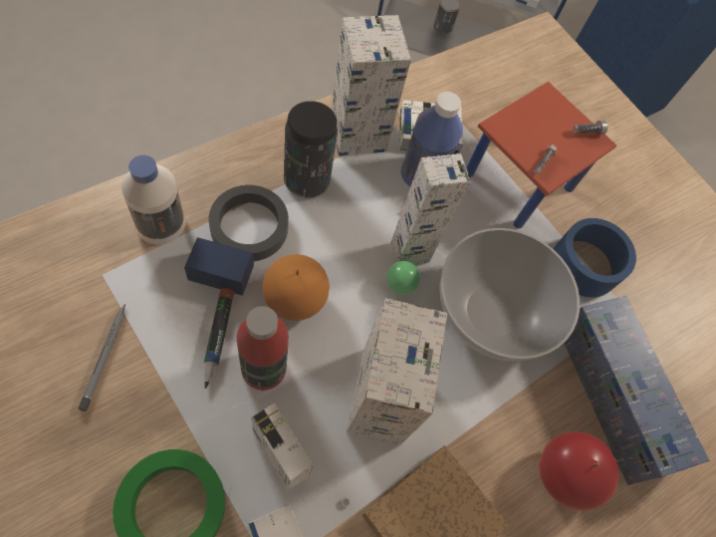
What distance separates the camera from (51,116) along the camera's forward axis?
1.956 metres

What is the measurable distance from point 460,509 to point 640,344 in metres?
0.286

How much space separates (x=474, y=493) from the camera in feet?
2.245

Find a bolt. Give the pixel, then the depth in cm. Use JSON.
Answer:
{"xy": [592, 128], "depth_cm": 80.9}

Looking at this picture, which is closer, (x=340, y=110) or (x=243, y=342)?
(x=243, y=342)

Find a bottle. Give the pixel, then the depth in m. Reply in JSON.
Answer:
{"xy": [263, 349], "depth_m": 0.619}

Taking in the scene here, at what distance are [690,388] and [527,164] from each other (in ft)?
1.160

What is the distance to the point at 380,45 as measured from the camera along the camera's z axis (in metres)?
0.741

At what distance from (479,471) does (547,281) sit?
0.253m

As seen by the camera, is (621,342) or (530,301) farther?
(530,301)

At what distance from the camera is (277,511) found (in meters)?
0.644

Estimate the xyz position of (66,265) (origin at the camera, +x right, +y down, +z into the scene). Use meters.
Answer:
(-0.362, -0.004, 0.767)

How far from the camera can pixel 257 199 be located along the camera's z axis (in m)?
0.829

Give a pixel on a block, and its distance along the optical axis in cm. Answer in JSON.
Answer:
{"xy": [219, 266], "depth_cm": 74.9}

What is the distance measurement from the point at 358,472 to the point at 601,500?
26.1cm

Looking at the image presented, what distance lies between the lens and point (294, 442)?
0.625 metres

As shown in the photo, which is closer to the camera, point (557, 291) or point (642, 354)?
point (642, 354)

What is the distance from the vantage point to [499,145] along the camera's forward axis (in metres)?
0.798

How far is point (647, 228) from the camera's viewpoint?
0.901m

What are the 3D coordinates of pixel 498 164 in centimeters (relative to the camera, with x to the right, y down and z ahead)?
(20.7, -15.3, 91.7)
